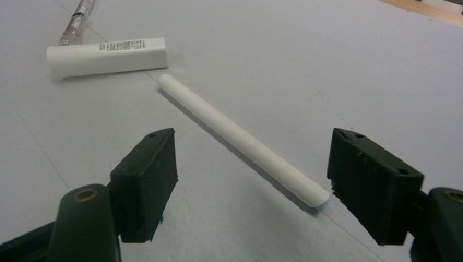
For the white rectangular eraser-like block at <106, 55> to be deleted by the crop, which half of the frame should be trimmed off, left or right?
left
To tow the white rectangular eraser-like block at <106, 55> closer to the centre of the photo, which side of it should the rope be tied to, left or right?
right
